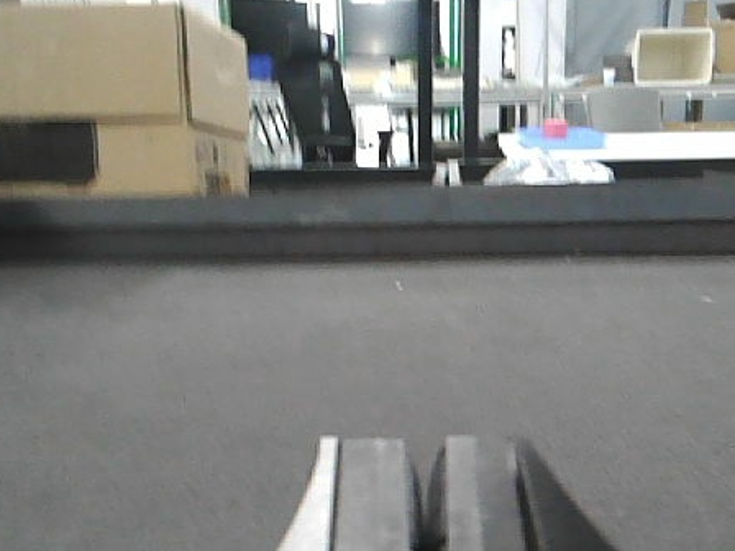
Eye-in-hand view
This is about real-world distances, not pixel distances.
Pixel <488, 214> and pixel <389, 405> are 16 inches apart.
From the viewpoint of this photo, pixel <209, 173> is 39 inches away.
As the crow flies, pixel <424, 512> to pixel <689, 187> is 34 inches.
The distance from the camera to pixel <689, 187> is 35 inches.
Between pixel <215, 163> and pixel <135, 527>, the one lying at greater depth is pixel <215, 163>.
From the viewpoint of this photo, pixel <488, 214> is 35 inches away.
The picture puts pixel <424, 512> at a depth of 4 inches.
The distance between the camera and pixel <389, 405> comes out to 22 inches.
